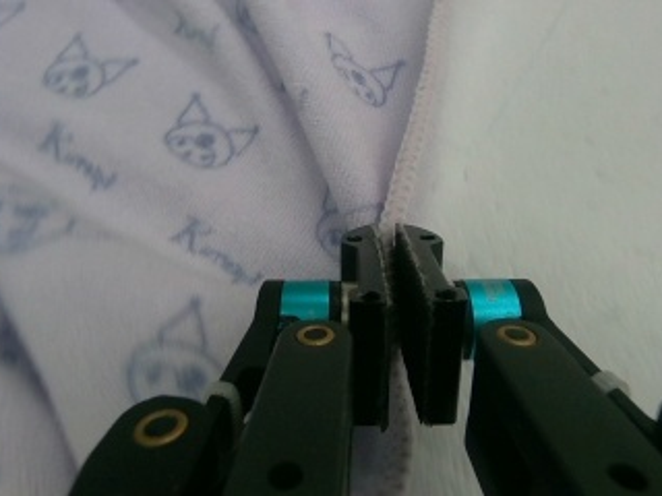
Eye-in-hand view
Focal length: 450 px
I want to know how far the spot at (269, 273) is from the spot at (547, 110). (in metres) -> 0.100 metres
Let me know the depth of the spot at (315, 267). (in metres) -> 0.102 metres
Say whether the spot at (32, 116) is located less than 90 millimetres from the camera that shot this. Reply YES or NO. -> NO
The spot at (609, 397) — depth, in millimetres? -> 56 millimetres
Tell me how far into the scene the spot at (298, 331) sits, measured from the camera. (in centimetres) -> 7.1 centimetres
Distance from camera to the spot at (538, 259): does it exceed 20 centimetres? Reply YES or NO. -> NO
